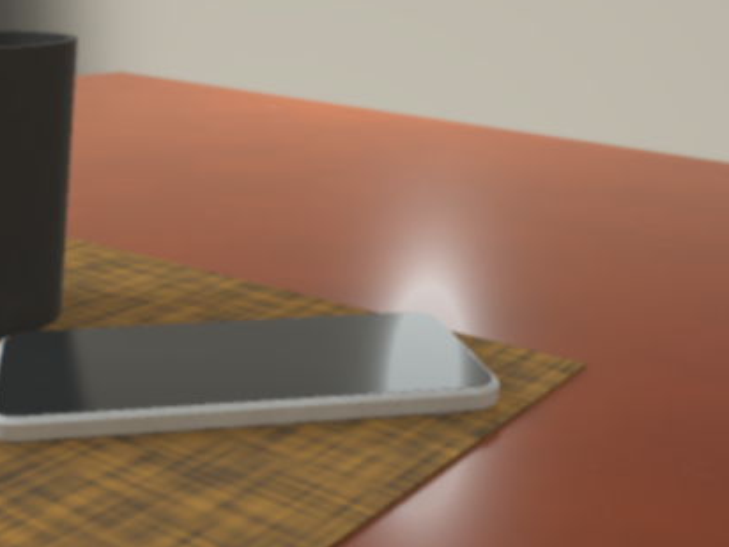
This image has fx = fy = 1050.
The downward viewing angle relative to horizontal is 17 degrees.
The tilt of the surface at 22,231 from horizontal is 83 degrees.
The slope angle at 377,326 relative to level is 0 degrees.
